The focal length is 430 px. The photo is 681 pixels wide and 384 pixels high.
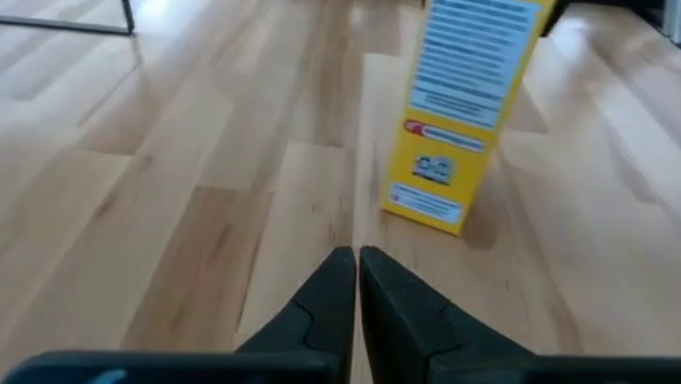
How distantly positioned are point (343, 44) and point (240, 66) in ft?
0.327

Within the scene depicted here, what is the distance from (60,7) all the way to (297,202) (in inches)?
13.86

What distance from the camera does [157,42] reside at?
1.197 feet

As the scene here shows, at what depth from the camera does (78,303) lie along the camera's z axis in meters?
0.175

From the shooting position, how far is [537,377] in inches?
1.44

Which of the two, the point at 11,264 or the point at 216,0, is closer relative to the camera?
the point at 11,264

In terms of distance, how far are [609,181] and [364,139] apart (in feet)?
0.499

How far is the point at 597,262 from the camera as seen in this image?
219mm

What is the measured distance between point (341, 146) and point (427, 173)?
0.082m

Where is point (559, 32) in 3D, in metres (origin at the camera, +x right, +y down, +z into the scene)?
(0.225, -0.164, 0.454)

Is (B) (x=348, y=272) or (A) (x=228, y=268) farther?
(A) (x=228, y=268)

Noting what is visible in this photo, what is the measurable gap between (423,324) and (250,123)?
0.782ft

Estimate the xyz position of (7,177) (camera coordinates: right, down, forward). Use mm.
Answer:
(-182, -8, 227)

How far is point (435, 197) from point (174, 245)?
127 mm

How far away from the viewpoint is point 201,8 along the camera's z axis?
0.430m

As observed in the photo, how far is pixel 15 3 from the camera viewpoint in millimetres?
401

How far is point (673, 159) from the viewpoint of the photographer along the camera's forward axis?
0.968 feet

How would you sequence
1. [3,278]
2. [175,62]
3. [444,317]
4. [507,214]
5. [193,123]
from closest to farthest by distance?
[444,317] < [3,278] < [507,214] < [193,123] < [175,62]

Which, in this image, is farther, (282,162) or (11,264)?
(282,162)

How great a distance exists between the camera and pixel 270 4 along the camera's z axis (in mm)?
451

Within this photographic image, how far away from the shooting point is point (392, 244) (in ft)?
0.712

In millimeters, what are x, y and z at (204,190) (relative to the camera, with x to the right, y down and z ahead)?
(-75, -1, 233)

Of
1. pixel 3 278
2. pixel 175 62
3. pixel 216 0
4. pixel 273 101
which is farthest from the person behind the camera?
pixel 216 0
